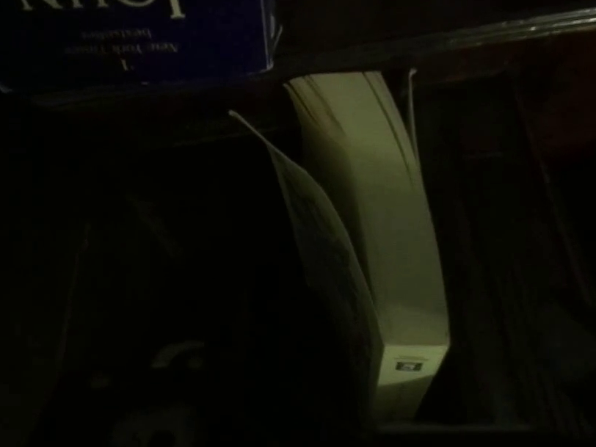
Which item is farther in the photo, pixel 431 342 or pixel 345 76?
pixel 345 76

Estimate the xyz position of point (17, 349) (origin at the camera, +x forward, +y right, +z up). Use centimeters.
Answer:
(19.7, -10.3, -4.7)

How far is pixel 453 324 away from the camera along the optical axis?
0.189 metres

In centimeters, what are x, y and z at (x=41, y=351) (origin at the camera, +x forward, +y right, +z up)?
(20.4, -9.8, -4.9)

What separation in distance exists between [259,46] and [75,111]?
0.103 meters

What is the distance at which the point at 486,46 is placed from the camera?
23.5cm

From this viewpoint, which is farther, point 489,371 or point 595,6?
point 595,6

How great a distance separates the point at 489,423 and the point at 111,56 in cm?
18.2

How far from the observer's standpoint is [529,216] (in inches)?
8.04

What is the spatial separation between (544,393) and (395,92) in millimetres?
142

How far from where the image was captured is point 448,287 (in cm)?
19.5

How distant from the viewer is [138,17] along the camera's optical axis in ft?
0.608

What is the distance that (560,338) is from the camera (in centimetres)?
14.6

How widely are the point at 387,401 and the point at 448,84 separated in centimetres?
14.3

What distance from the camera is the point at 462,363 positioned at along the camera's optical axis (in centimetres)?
18.3

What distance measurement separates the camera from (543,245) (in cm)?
19.7

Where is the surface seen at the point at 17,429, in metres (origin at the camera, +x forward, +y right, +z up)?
(0.184, -0.097, -0.071)

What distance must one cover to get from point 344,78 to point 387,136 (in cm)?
3.8

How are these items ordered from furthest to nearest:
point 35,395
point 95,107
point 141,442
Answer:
point 95,107 > point 35,395 > point 141,442

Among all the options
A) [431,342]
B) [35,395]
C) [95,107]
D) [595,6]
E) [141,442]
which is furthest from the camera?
[95,107]

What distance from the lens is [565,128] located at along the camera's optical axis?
0.282 meters

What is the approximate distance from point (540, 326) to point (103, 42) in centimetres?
17.3

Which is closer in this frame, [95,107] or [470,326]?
[470,326]
